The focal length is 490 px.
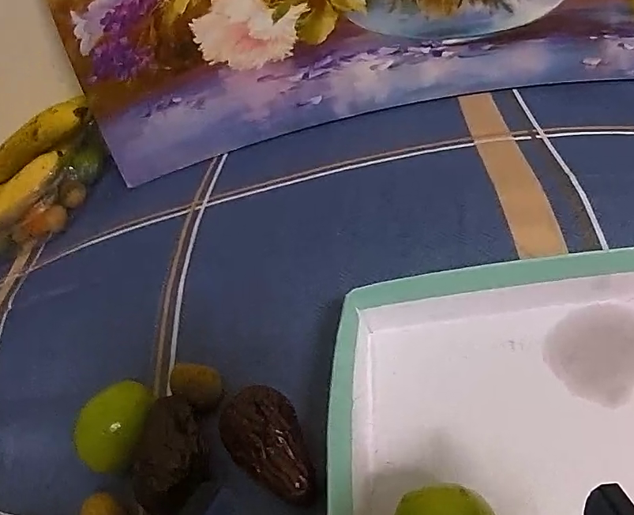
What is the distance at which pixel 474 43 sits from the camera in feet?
1.083

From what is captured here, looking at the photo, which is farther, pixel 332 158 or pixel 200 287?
pixel 332 158

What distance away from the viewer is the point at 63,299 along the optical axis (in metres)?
0.343

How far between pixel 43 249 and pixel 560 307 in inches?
17.27

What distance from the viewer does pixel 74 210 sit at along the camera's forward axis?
440 millimetres

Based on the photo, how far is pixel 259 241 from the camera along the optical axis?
0.300m

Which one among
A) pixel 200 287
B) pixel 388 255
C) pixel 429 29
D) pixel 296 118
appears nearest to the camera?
pixel 388 255

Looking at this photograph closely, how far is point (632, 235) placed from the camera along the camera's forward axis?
212 mm

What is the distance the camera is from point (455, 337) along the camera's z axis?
0.690 feet

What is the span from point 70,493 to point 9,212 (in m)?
0.295

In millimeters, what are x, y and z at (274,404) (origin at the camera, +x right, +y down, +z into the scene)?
(-19, 60, 195)

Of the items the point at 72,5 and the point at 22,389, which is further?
the point at 72,5

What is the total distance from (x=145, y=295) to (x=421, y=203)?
0.600 feet

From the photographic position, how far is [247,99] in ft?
1.225

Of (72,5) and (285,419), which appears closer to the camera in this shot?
(285,419)

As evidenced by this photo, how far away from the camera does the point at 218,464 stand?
0.684ft

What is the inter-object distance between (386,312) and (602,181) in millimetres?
154

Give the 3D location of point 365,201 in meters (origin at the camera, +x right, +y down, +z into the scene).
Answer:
(0.028, -0.034, 0.293)

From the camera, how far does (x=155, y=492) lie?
0.181 m

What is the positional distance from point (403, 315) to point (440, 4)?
243 mm

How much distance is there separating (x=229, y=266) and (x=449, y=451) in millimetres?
174

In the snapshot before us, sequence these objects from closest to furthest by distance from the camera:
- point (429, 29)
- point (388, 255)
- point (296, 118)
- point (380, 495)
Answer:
point (380, 495)
point (388, 255)
point (429, 29)
point (296, 118)

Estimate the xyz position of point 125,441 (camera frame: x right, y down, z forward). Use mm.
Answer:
(-95, 82, 208)
